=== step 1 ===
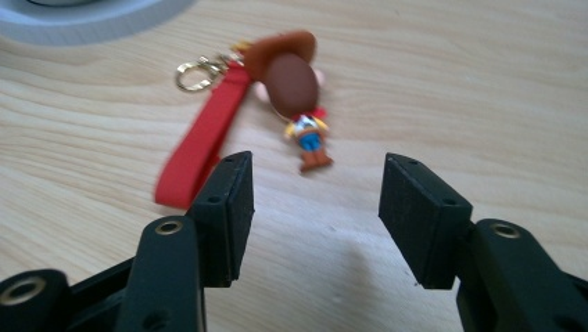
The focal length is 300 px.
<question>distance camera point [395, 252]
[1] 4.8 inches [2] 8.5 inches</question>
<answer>[1]</answer>
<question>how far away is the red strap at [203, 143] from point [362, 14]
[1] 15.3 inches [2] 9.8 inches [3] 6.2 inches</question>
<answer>[3]</answer>
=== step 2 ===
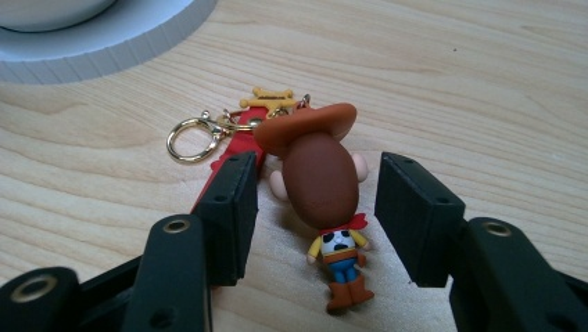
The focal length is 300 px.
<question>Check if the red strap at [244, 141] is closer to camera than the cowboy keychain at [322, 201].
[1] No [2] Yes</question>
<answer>[1]</answer>
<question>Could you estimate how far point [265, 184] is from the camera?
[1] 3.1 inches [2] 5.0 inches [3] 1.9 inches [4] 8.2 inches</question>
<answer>[2]</answer>
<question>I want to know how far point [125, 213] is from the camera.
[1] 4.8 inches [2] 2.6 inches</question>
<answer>[1]</answer>
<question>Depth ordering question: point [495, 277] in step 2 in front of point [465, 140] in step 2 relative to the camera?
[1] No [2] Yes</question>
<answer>[2]</answer>
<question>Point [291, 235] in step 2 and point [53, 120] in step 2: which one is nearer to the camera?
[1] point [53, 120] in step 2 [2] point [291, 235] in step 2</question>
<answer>[2]</answer>
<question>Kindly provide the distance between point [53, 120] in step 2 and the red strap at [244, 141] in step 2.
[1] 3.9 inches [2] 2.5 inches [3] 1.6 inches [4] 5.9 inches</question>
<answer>[1]</answer>
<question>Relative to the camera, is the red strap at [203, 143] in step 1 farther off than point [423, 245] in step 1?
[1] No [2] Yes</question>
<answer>[2]</answer>
